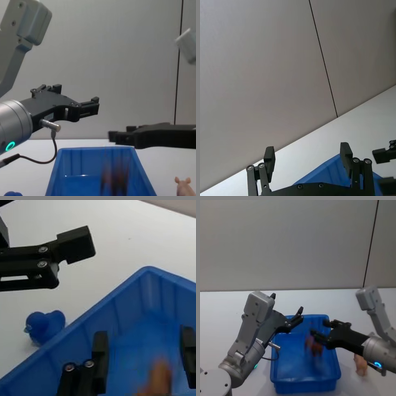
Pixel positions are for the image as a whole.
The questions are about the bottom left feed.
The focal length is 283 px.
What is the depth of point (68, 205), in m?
0.682
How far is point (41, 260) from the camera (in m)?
0.155
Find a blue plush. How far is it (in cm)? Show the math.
Position in the image: (43, 326)
Opposite edges: (29, 335), (60, 310)
Apparent size = sqrt((60 - 29)^2 + (335 - 310)^2) = 40 px
Actual size: about 4.9 cm
Depth = focal length * actual size / apparent size = 283 * 4.9 / 40 = 34.7 cm
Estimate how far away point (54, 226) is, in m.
0.608
